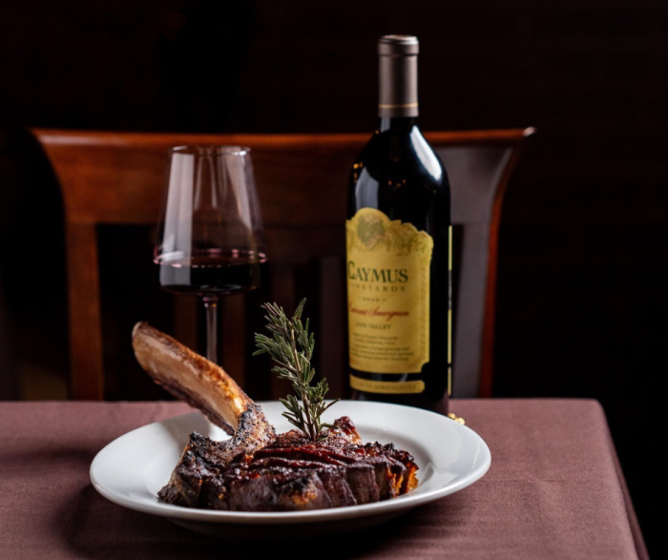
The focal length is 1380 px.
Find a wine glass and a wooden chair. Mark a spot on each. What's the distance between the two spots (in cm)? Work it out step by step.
Wine glass: pixel (209, 228), depth ≈ 117.6 cm
Wooden chair: pixel (288, 228), depth ≈ 149.0 cm
Offset across the image ≈ 5.8 cm
Depth offset = 149.0 − 117.6 = 31.4 cm
Total distance = √(offset across the image² + depth offset²) = √(5.8² + 31.4²) = 31.9 cm
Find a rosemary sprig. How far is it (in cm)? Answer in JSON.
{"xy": [295, 367], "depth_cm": 99.1}
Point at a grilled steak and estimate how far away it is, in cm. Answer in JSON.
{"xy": [260, 447], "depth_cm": 93.3}
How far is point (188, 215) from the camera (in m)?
1.16
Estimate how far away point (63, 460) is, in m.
1.04
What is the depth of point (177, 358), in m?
1.05
